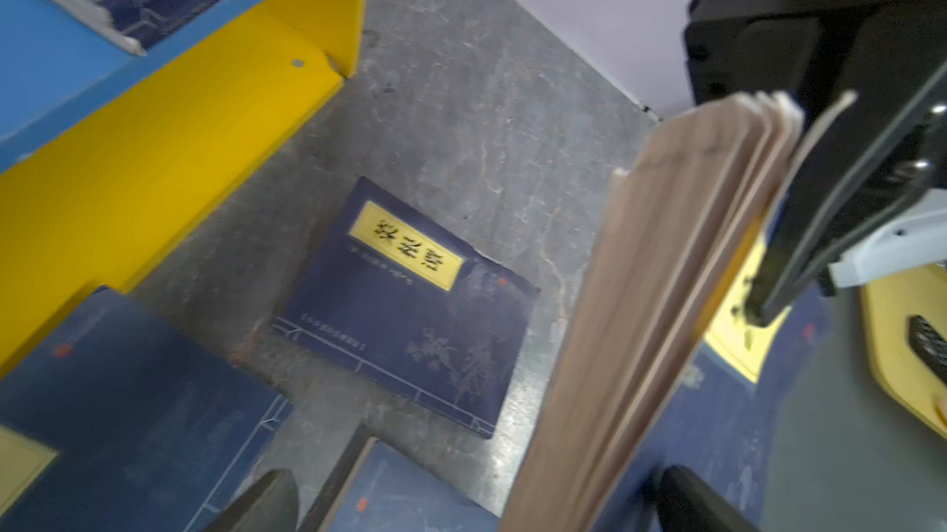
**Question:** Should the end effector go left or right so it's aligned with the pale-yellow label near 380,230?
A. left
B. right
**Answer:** A

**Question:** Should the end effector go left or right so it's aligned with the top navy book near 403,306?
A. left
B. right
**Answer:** A

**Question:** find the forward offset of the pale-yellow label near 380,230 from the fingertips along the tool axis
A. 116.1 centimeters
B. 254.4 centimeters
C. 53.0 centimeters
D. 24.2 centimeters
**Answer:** D

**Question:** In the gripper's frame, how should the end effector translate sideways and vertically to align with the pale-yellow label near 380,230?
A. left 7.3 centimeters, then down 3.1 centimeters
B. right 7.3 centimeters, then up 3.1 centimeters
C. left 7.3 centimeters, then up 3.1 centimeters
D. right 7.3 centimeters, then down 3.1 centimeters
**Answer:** A

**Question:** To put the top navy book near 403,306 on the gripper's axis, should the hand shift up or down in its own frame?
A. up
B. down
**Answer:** B

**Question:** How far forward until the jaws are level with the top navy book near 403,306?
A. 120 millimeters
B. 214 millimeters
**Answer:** B

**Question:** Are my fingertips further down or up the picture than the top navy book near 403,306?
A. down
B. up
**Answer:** A

